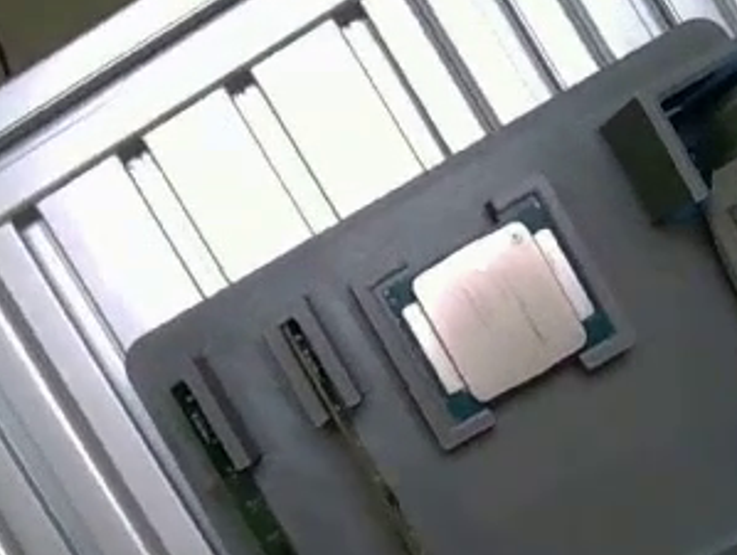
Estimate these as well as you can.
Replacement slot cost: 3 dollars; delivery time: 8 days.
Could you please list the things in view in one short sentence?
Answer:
There is a processor chip, thin green circuit boards in slots, a grey board with holders, and a slatted metal surface.
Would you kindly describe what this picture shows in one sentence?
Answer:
A grey board with rounded corners lies on a shiny slatted metal surface, holding a processor chip in a raised frame and thin green circuit boards in nearby slots.
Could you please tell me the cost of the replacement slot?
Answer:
The replacement slot costs 3 dollars.
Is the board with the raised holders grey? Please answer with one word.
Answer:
Yes
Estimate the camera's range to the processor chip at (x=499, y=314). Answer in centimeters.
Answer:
approx. 28.3 cm
